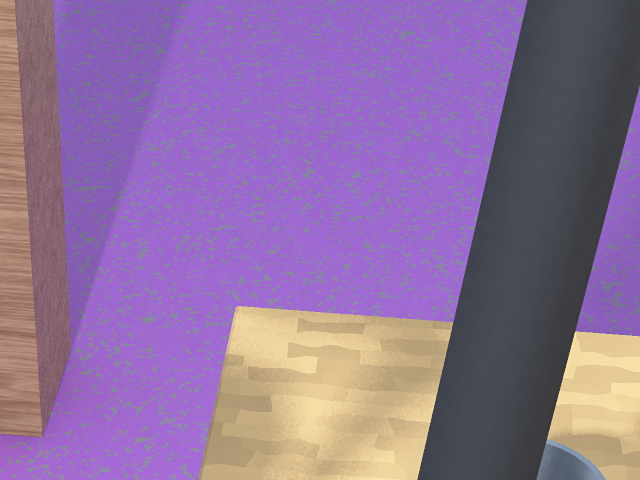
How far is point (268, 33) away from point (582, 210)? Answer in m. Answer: 2.77 metres
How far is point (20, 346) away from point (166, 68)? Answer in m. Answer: 0.93 metres
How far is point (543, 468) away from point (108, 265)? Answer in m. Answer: 1.95 metres
